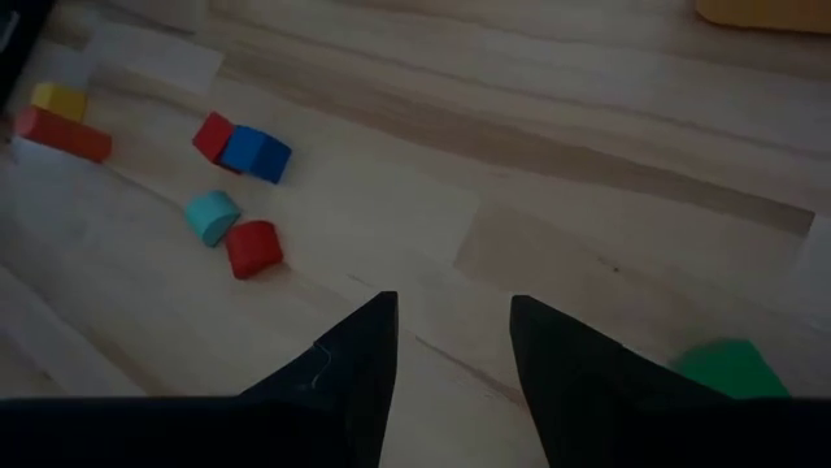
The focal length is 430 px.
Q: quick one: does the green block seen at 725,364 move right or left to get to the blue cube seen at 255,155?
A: Left
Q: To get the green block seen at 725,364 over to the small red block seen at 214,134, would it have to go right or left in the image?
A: Left
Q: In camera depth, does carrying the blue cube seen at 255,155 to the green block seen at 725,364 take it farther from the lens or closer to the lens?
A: Closer
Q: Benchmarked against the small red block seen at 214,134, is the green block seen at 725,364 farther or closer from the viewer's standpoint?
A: Closer
